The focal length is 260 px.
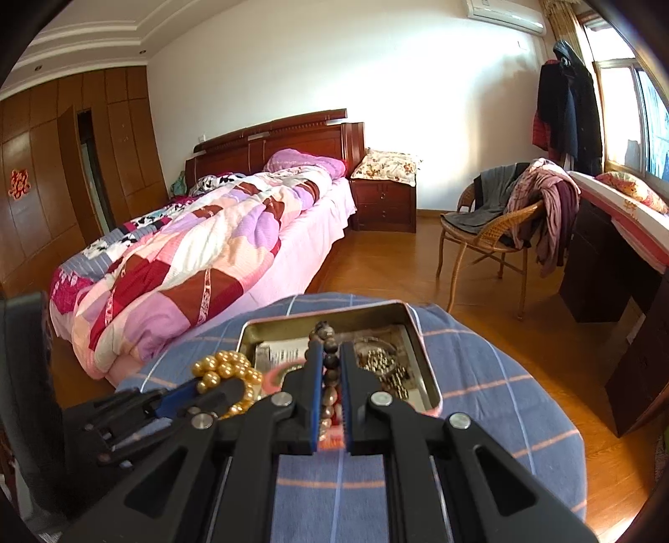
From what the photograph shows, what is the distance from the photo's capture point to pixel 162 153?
103.72 inches

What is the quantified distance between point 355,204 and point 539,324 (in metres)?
1.610

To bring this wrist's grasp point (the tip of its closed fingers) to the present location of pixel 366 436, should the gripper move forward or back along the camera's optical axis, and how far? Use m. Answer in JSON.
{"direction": "back", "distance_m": 0.065}

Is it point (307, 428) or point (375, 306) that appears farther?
point (375, 306)

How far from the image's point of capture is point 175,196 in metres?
2.603

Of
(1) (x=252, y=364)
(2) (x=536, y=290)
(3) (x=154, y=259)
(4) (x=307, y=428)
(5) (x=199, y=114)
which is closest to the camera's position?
(4) (x=307, y=428)

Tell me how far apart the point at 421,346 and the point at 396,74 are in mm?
2369

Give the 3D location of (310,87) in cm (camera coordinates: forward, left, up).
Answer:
(185.0, 14.5, 182.5)

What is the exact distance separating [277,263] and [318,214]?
0.522 m

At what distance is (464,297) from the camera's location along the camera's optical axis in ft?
4.134

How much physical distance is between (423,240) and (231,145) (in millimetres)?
2066

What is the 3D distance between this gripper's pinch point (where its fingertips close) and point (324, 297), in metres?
0.275

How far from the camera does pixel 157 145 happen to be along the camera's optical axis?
8.420 feet

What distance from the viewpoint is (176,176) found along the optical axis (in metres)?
2.762

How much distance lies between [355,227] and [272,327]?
193.4cm

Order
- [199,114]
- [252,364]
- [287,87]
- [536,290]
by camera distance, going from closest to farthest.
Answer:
[252,364], [536,290], [287,87], [199,114]

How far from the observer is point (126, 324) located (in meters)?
0.502

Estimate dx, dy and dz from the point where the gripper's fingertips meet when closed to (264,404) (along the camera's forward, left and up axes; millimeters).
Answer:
(-56, 21, -2)

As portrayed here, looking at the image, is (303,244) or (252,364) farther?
(303,244)

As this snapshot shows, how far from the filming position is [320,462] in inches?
7.76

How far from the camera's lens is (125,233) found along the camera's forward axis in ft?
4.584

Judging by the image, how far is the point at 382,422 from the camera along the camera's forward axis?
69mm

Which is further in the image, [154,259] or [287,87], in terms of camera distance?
[287,87]

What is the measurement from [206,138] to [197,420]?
3.200 m

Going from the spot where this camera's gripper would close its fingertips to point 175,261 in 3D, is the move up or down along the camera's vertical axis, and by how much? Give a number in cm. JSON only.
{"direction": "up", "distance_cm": 11.5}

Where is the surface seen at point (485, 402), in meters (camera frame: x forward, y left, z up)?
(0.208, -0.165, -0.122)

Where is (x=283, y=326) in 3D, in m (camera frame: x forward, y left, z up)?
(0.315, 0.054, -0.051)
